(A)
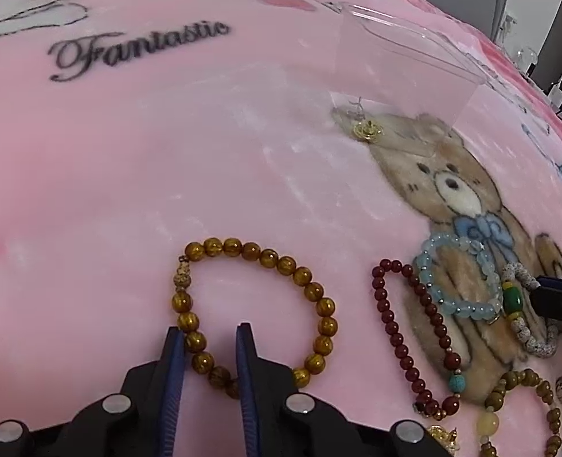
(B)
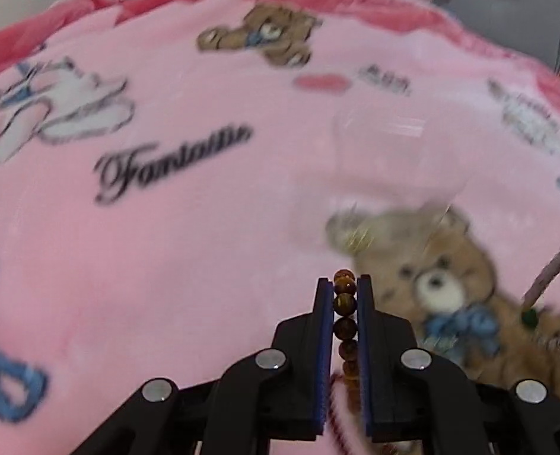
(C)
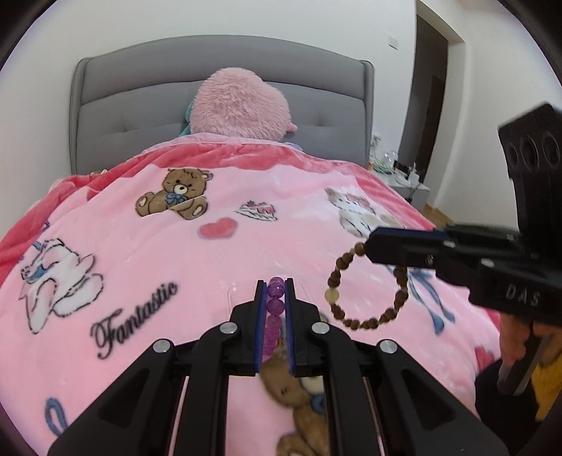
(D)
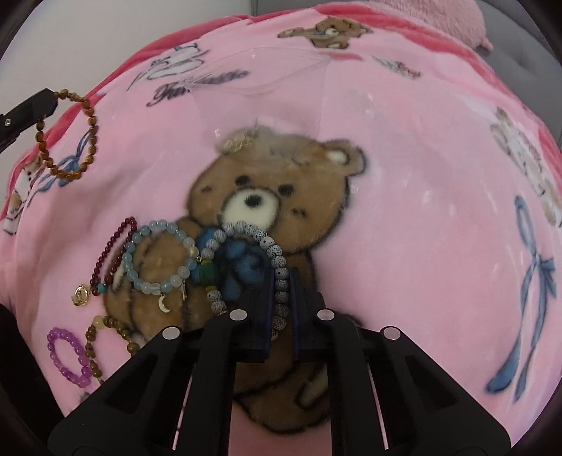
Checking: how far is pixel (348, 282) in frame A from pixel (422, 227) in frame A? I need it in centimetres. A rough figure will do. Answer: about 7 cm
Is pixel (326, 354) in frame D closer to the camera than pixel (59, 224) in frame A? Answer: yes
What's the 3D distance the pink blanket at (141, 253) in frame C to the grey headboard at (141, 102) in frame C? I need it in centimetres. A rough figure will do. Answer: about 75 cm
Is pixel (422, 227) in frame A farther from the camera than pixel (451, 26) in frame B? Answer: no
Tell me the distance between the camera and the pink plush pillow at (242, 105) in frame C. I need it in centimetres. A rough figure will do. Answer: about 67 cm
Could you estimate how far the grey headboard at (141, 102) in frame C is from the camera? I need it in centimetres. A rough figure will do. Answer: about 64 cm
